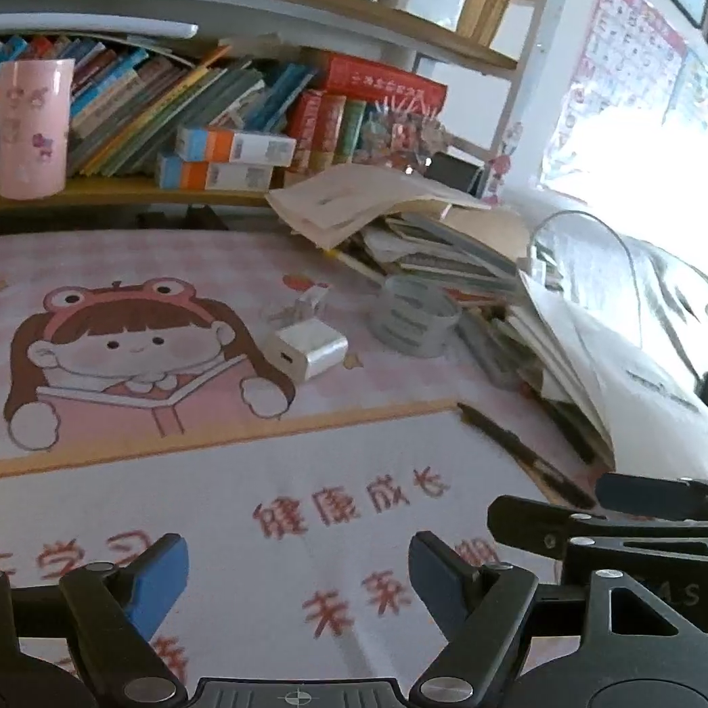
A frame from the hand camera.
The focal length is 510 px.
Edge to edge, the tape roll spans seventy-four millimetres.
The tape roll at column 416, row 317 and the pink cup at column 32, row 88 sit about four hundred sixty-one millimetres from each other.
